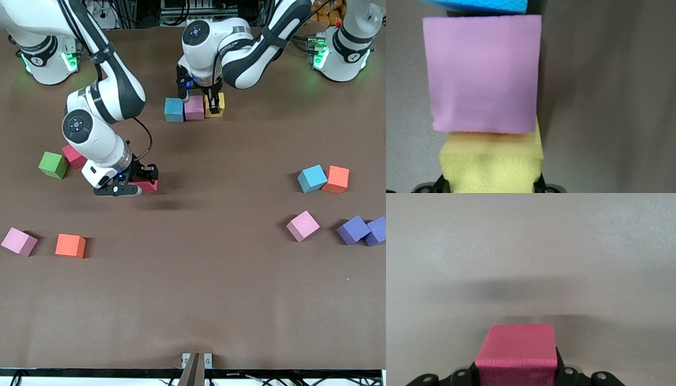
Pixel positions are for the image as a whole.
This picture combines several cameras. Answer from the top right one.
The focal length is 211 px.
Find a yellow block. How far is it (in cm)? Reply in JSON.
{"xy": [492, 184], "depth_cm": 12.3}
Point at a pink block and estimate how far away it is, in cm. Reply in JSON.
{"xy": [482, 74], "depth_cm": 11.0}
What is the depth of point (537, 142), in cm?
12.7
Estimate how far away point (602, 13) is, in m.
0.161
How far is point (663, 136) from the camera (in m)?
0.197
